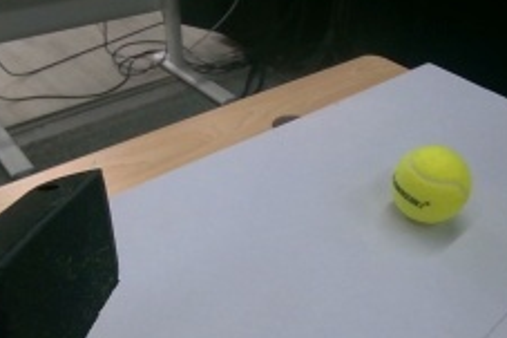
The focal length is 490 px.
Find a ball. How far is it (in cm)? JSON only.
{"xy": [432, 182], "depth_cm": 39.0}
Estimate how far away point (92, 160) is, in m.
0.498
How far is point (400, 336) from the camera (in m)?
0.338
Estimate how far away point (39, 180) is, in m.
0.463
